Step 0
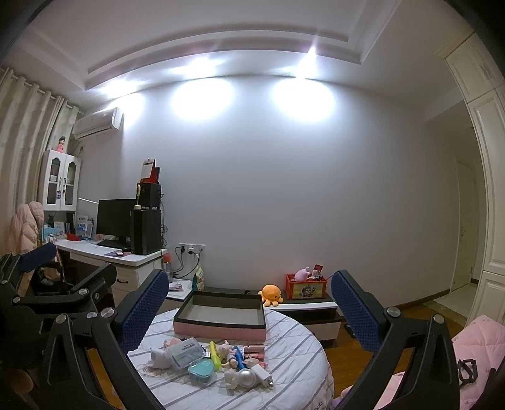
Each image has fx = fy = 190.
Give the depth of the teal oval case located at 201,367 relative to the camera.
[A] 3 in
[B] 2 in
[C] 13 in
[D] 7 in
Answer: [C]
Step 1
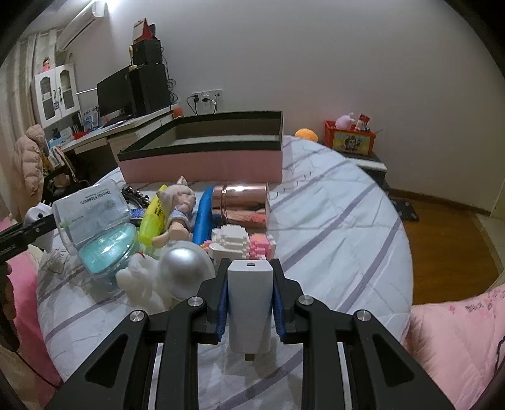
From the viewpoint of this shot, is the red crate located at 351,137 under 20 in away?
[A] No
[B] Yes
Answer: [A]
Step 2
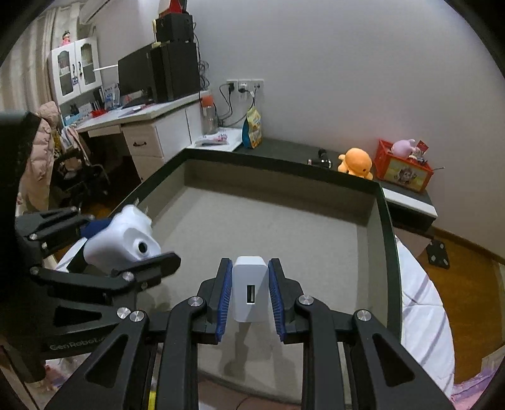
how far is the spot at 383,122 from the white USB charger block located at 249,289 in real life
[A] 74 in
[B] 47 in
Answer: [B]
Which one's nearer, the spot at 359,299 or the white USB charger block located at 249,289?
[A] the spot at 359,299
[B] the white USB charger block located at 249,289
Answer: [B]
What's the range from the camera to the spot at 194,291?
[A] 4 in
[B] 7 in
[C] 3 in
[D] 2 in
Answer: [B]
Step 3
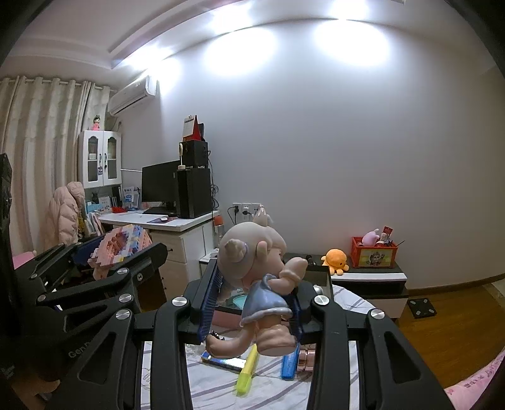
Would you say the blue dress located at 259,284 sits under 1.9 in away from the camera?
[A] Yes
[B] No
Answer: [B]
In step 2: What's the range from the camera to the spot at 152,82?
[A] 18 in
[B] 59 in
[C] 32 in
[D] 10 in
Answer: [C]
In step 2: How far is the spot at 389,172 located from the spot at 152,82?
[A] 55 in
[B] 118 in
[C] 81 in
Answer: [A]
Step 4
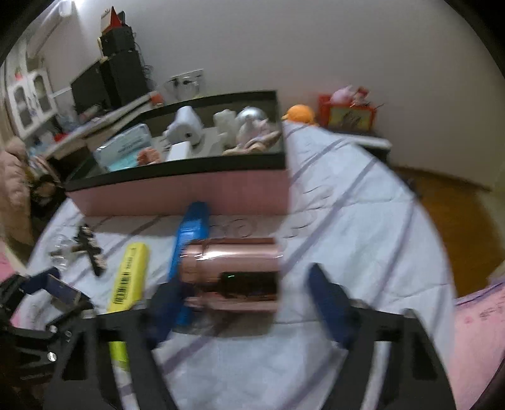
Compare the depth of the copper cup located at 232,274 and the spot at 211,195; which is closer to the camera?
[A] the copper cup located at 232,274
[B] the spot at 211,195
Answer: [A]
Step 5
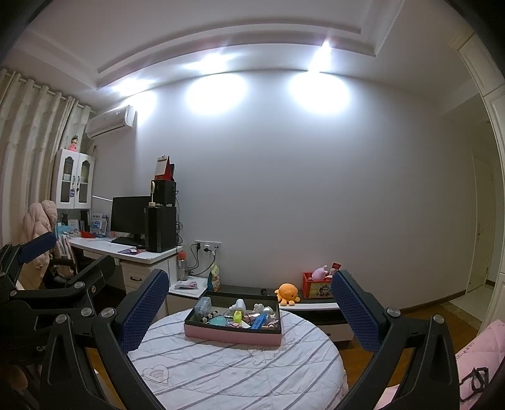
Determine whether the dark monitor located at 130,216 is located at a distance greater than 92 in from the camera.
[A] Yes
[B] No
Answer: [B]
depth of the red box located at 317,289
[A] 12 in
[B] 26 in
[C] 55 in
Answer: [C]
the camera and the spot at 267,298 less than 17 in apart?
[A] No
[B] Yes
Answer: [A]
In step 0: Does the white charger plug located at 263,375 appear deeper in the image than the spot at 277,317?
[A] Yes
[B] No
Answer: [B]
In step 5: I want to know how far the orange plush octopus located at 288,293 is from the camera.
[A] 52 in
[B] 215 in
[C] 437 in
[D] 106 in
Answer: [A]
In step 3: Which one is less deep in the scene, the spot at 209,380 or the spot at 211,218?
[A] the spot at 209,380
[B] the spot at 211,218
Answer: [A]
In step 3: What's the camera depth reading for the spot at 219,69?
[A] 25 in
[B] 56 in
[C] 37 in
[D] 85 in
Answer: [B]
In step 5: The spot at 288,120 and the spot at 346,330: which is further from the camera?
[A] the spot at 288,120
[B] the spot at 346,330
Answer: [A]
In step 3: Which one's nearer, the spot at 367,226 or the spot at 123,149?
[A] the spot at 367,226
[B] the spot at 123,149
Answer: [A]
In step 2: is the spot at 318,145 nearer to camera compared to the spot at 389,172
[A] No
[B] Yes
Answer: [A]
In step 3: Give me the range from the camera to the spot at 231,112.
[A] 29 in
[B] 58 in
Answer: [B]
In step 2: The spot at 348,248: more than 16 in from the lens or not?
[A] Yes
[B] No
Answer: [B]
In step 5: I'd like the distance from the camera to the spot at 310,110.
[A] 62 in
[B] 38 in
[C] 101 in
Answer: [A]
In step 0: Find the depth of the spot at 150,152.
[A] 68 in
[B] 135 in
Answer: [A]
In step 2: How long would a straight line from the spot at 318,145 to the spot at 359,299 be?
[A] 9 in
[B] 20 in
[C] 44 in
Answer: [C]
